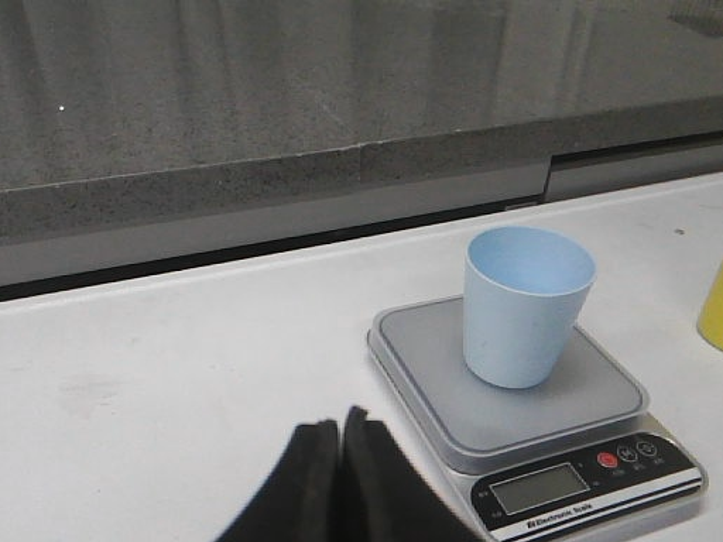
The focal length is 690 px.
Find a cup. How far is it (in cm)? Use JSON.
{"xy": [530, 275], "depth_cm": 44.1}
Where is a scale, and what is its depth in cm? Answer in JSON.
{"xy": [561, 466], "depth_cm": 41.1}
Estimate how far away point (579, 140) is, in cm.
67.8
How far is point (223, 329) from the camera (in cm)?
53.8
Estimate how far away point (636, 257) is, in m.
0.639
